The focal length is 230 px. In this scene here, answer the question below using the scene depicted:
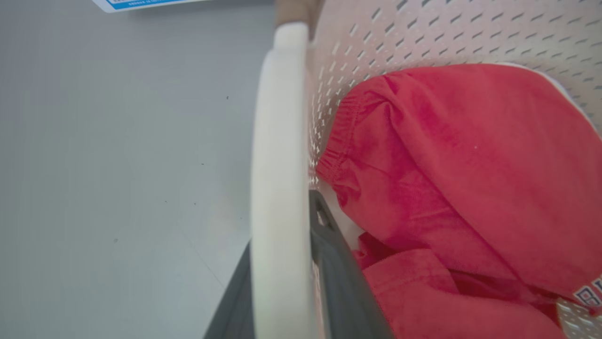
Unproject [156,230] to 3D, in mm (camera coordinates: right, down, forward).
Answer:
(-117, 56, 185)

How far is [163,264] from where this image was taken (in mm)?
183

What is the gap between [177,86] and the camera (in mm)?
186

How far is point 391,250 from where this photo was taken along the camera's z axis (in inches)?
5.51

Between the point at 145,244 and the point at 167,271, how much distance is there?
1.14 inches

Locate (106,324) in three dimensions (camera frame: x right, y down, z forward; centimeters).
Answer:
(-16.6, 14.1, 18.6)

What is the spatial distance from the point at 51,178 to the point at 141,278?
121 mm

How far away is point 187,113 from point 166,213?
0.272ft

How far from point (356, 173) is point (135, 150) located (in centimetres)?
17.9

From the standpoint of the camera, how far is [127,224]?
7.33 inches

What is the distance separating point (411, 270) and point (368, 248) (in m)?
0.029

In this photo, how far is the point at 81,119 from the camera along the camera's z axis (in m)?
0.189

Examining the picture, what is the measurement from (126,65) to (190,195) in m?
0.122

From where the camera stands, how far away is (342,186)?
14.0 cm

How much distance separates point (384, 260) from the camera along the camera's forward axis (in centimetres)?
12.6

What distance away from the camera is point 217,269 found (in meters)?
0.181

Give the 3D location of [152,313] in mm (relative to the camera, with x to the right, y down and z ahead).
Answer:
(-122, 126, 183)

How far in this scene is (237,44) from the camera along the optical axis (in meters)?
0.184
